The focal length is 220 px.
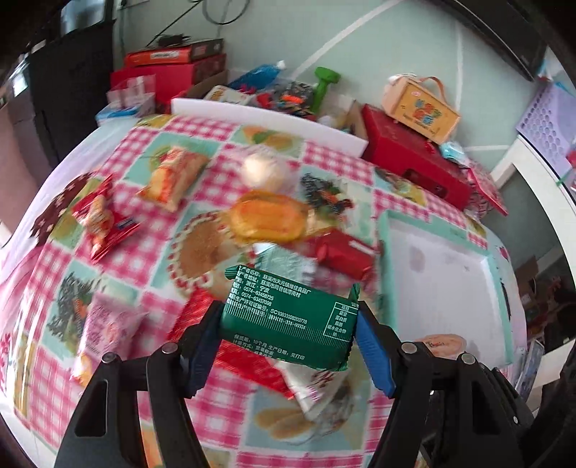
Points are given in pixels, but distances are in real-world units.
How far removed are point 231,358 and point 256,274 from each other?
0.352 ft

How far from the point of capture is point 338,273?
0.807ft

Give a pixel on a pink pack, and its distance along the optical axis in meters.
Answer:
(108,335), 0.127 meters

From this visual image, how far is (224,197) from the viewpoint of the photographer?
0.869ft

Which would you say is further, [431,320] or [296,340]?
[431,320]

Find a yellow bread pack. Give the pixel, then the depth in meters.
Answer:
(266, 219), 0.210 meters

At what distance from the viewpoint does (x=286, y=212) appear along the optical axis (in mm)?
215

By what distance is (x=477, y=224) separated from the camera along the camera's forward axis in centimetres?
37.9

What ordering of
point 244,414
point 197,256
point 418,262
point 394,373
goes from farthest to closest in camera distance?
point 418,262 → point 197,256 → point 244,414 → point 394,373

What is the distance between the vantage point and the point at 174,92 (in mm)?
407

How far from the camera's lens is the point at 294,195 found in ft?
0.962

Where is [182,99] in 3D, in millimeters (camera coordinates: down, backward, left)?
(-299, -338, 211)

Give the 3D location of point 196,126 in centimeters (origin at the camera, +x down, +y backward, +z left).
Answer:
(-20.9, -31.6, 15.6)

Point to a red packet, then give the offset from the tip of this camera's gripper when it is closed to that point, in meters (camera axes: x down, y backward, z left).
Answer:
[342,251], offset (-0.031, -0.096, -0.058)

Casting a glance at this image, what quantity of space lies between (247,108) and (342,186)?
0.229 meters

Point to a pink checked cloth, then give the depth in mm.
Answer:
(137, 251), 200 mm

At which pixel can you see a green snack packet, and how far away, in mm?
(288, 320), 101 mm

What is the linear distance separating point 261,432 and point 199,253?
186 millimetres

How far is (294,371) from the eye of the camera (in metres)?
0.155

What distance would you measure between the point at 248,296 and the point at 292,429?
0.487 ft

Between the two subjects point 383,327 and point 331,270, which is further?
point 331,270

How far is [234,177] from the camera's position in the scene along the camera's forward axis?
28.5 cm
